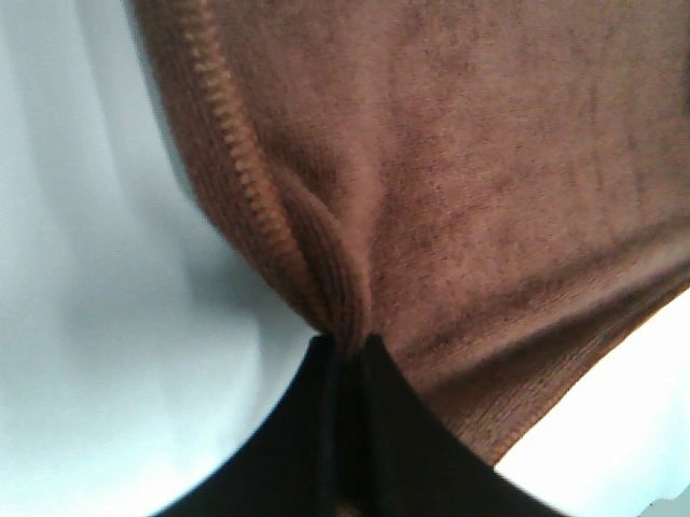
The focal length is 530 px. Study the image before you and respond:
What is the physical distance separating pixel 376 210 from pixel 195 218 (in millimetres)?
55

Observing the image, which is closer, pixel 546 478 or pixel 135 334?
pixel 135 334

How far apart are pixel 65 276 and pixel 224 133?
0.044 meters

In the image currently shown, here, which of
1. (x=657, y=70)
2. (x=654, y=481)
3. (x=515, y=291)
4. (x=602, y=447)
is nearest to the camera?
(x=515, y=291)

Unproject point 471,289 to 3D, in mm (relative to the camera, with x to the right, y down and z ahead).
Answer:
(45, 19, 185)

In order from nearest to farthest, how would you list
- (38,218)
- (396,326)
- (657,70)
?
(38,218)
(396,326)
(657,70)

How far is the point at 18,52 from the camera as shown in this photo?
0.313 ft

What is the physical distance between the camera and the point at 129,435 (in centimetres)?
12.1

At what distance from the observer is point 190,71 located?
0.374 ft

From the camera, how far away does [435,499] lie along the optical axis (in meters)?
0.062

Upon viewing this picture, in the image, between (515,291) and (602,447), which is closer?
(515,291)

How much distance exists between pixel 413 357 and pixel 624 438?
20.0cm

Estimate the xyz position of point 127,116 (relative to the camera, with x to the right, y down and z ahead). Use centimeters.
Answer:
(-4.4, -2.4, 10.9)

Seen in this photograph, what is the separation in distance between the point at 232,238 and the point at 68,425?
0.170ft

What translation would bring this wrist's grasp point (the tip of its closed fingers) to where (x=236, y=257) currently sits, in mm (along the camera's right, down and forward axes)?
(-26, -26, 8)

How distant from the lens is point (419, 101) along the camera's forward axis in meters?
0.164

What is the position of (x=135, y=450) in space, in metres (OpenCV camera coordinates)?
(-0.047, 0.049, 0.123)

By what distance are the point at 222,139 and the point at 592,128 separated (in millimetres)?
165

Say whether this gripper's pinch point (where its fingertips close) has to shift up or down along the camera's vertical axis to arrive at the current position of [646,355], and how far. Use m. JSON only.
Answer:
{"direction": "down", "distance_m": 0.035}

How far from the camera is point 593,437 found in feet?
0.897

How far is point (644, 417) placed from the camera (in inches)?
12.23

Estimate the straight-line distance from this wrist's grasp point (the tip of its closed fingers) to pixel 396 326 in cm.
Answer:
4.6

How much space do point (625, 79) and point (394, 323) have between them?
15.4 cm

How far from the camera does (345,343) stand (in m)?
0.112

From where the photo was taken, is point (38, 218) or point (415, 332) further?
point (415, 332)

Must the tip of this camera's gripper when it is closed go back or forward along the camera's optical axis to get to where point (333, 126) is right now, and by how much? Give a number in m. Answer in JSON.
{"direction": "forward", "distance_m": 0.020}

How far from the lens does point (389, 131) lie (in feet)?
0.516
